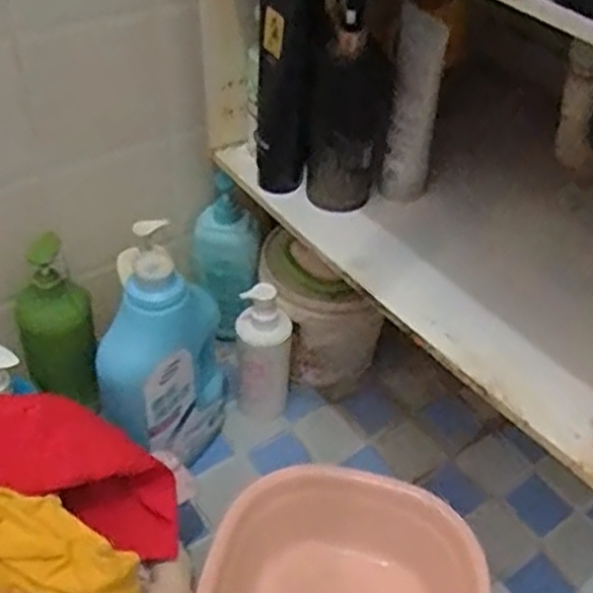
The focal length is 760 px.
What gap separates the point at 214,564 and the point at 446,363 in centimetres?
33.4

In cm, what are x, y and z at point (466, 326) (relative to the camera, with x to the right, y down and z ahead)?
(15.7, 2.8, 69.7)

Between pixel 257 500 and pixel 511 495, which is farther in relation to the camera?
pixel 511 495

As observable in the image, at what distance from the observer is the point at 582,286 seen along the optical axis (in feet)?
2.437

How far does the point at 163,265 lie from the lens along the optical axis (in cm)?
76.5

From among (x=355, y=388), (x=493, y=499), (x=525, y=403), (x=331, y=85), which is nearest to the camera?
(x=525, y=403)

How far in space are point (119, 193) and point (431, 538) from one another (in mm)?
533

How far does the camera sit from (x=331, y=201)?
80.0cm

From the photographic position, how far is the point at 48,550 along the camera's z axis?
0.606m

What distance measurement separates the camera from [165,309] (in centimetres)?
77.4

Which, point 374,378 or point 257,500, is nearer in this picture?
point 257,500

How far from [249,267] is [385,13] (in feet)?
1.227

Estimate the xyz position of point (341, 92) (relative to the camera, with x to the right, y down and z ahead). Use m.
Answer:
(0.043, -0.196, 0.734)

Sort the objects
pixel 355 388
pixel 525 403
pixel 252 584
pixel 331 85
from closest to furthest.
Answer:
pixel 525 403 < pixel 331 85 < pixel 252 584 < pixel 355 388

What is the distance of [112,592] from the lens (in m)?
0.604

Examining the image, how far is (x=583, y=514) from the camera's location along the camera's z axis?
936 mm

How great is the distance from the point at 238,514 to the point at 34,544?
0.257 metres

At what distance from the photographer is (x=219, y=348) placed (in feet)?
3.451

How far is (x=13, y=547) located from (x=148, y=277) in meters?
0.281

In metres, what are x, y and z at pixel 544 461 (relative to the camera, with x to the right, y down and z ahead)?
(0.324, 0.216, 0.979)

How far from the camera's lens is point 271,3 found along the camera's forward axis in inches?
28.60

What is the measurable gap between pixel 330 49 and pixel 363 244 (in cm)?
18.7

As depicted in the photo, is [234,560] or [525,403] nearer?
[525,403]
